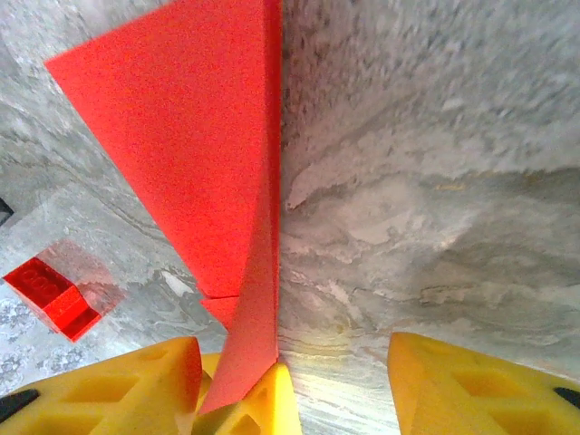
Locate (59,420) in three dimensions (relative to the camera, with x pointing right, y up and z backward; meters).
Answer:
(-0.039, -0.034, -0.059)

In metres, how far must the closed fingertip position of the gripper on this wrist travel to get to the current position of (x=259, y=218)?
0.04

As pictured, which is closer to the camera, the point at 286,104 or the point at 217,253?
the point at 286,104

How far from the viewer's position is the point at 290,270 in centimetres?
11.9

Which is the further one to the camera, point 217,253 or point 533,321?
point 217,253

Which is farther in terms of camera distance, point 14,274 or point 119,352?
point 119,352

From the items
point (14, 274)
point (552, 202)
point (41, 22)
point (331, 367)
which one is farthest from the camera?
point (14, 274)

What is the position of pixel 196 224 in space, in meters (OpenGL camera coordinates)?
(-0.035, -0.002, -0.129)

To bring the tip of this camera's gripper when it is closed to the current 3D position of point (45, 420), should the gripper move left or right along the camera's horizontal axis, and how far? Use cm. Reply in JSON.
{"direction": "left", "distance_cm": 4.2}

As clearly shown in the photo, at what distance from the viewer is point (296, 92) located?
76 millimetres

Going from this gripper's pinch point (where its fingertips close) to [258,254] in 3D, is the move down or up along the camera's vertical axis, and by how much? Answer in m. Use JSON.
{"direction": "up", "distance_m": 0.024}

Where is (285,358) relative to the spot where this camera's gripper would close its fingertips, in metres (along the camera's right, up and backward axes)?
(-0.004, -0.031, -0.073)

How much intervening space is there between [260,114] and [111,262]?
0.18 meters

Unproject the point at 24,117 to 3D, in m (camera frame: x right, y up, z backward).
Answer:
(-0.123, 0.046, -0.162)

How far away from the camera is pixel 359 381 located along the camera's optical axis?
0.14m

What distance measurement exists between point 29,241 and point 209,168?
0.998 ft

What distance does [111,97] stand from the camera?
107 mm

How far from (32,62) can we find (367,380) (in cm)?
17.3

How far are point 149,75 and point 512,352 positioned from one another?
118mm

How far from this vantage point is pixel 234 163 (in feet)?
0.33

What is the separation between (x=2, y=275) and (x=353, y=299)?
69.6cm

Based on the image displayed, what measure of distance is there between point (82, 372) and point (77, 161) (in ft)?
0.39

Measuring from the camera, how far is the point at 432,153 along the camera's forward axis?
68 millimetres

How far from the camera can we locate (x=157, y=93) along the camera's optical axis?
0.10 meters

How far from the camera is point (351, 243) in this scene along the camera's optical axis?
0.314 ft

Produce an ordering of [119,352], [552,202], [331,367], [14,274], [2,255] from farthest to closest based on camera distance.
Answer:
[2,255]
[119,352]
[14,274]
[331,367]
[552,202]

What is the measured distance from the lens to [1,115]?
0.572 ft
